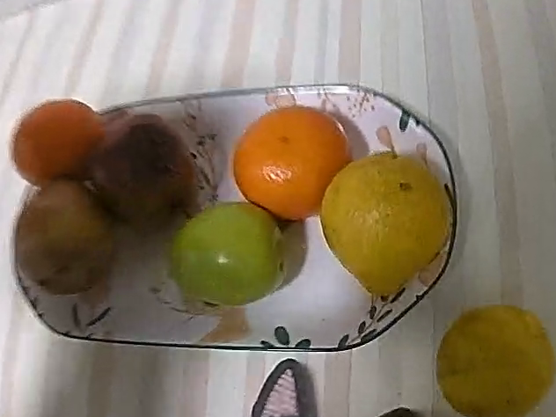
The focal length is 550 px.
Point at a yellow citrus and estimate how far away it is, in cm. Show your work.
Position in the image: (387, 220)
Endpoints: (349, 164), (425, 270)
Apparent size = √((425 − 349)² + (270 − 164)²) = 130 px
Real size ≈ 6.1 cm
Depth = focal length × real size / apparent size = 550 × 6.1 / 130 = 25.8 cm
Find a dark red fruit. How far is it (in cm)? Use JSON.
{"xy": [144, 170], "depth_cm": 27.3}
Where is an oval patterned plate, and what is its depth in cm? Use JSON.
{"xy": [119, 332], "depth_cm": 29.3}
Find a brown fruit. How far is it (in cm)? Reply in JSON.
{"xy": [64, 237], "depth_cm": 26.7}
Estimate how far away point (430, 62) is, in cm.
33.9
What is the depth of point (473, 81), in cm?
33.1
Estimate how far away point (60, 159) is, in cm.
28.7
